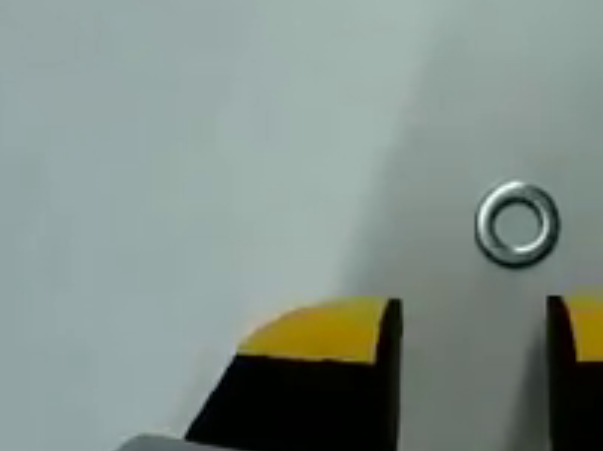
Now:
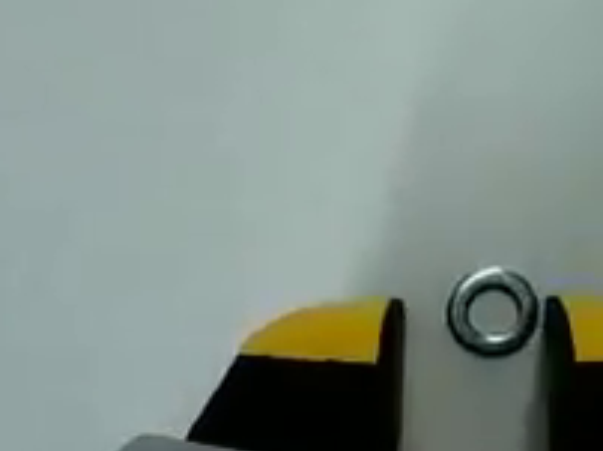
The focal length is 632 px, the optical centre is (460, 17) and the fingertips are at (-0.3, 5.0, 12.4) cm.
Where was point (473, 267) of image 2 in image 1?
[496, 185]
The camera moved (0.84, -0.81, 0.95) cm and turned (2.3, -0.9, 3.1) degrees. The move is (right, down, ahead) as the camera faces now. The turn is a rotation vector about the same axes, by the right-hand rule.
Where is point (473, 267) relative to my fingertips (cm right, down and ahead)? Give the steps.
Same point in image 1: (496, 185)
Lens distortion: too large to triangulate
Estimated depth ~ 13.2 cm
Right of the camera ~ 0.3 cm
Down from the camera ~ 5.5 cm
From the fingertips = (right, down, depth) - fingertips = (0.3, 5.5, 13.2) - (-0.3, 5.0, 12.4) = (0.6, 0.5, 0.8) cm
Would closing now pinch that exact spot? maybe
